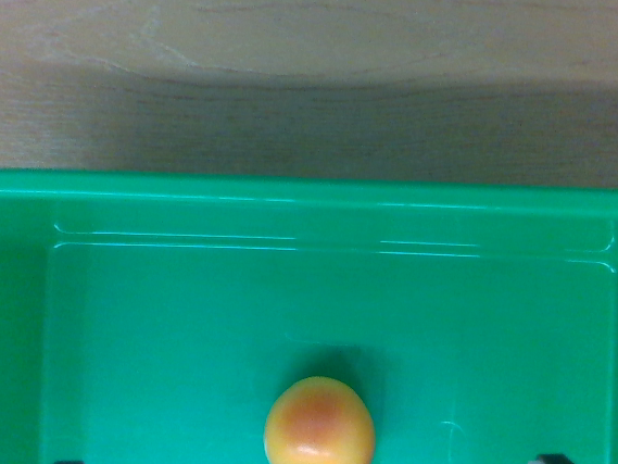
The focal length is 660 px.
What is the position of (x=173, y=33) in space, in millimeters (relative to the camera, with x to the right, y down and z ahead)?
(-83, -122, 409)

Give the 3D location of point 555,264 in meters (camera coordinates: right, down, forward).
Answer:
(0.148, 0.020, 0.398)

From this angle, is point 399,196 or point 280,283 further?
point 280,283

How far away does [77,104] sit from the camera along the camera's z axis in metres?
0.411

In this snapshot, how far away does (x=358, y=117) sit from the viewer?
406mm

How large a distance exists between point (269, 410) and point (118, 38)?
245 mm

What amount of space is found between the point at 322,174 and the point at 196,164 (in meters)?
0.078

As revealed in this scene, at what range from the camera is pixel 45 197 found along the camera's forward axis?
10.99 inches

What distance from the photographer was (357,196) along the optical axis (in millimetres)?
278

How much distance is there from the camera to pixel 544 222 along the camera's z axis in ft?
0.971

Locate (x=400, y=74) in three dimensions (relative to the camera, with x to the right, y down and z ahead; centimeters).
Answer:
(5.6, -9.6, 40.5)

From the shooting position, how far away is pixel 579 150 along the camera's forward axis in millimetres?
403

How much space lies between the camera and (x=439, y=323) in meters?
0.402

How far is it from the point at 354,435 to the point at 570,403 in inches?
5.56

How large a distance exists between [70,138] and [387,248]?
0.674 ft

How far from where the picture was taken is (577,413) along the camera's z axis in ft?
1.313

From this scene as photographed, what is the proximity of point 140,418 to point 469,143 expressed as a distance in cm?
26.1

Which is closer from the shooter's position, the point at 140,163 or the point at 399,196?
the point at 399,196

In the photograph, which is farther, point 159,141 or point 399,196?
point 159,141

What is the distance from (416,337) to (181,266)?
0.149m

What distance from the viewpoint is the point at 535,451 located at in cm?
40.1
